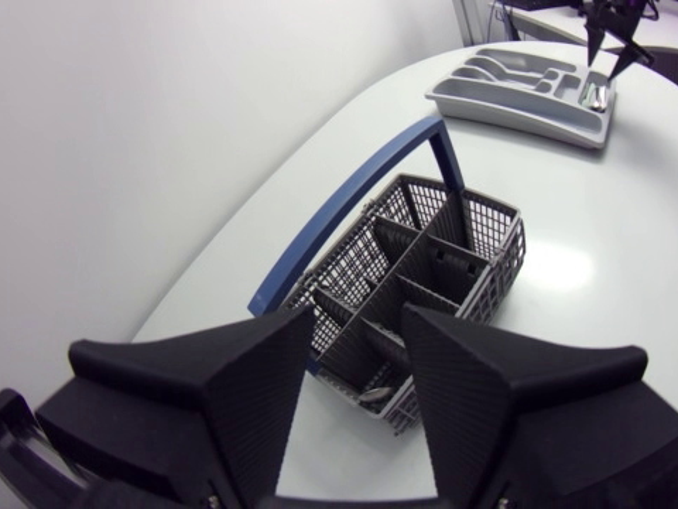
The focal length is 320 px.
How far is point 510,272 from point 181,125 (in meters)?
0.60

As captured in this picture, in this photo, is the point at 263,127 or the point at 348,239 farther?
the point at 263,127

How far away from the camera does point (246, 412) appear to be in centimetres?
5.6

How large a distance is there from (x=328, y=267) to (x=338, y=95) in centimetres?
63.3

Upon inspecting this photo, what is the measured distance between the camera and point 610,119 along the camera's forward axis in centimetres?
39.6

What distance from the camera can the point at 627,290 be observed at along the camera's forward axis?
0.26 meters

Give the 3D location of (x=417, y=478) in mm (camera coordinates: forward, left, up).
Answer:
(257, -73, -226)

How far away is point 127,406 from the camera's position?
0.118 ft

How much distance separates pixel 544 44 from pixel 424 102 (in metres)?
0.48

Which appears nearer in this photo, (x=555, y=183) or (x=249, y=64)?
(x=555, y=183)

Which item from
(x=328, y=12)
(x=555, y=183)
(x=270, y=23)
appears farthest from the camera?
(x=328, y=12)

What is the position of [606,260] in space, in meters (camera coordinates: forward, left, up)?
(0.289, -0.323, -0.015)

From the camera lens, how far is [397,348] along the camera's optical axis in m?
0.26

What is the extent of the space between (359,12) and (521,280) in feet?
2.75

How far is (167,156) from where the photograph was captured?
53.8 centimetres

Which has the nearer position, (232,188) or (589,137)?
(589,137)

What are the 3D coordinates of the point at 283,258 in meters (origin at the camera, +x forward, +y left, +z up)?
(0.197, 0.035, -0.002)

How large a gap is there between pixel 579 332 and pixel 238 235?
591mm

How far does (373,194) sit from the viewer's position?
0.53m

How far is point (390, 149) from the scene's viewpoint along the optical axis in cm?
21.6

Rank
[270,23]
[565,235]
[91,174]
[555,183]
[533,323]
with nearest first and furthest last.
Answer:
[533,323], [565,235], [555,183], [91,174], [270,23]

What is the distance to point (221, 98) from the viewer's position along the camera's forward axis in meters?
0.57

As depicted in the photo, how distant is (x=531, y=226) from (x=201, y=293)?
555mm
